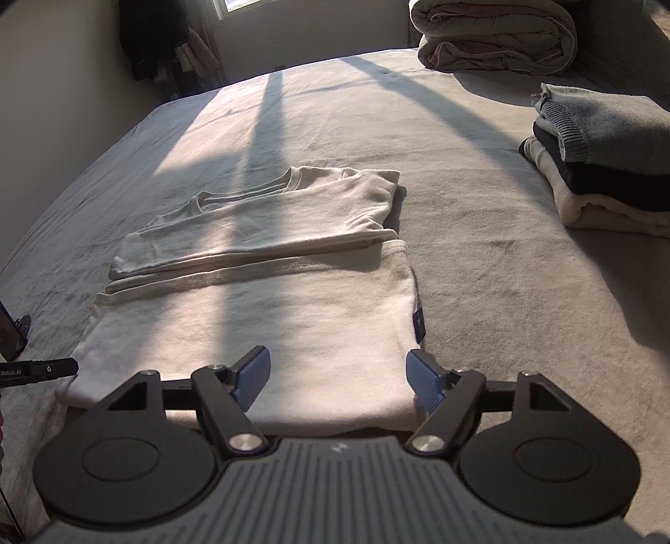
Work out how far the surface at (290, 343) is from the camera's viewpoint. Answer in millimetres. Depth: 223 millimetres.
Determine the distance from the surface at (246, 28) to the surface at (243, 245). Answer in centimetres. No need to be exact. The distance is about 256 centimetres.
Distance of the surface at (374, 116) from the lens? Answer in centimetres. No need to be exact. Looks like 51 centimetres.
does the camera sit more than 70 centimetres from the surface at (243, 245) no
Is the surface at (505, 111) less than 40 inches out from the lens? yes
